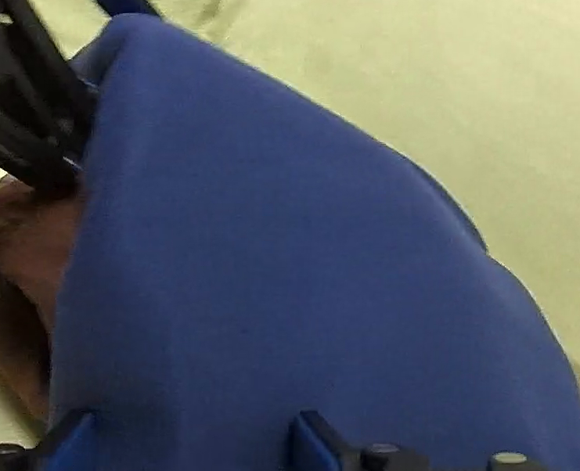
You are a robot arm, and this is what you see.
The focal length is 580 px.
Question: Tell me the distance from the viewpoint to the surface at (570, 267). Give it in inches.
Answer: It's 17.7 inches away.

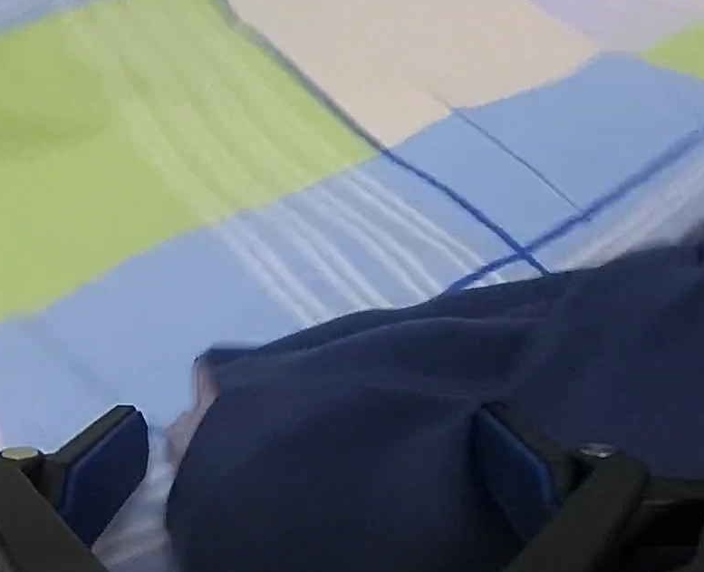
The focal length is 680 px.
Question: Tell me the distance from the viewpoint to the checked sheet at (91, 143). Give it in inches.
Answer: It's 10.7 inches away.

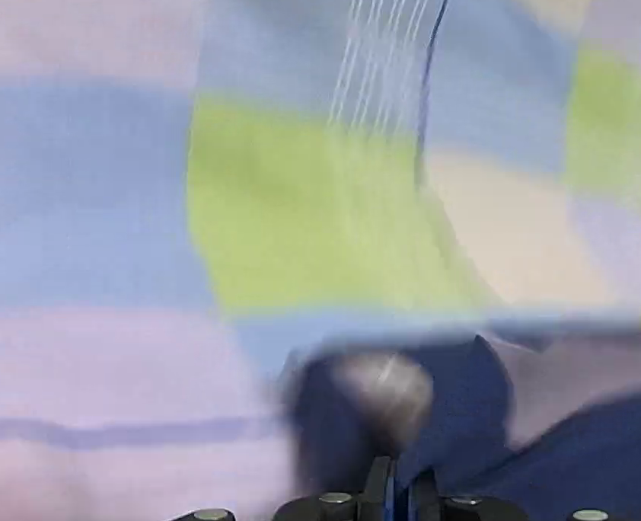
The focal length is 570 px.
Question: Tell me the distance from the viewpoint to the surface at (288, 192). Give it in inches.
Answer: It's 13.5 inches away.

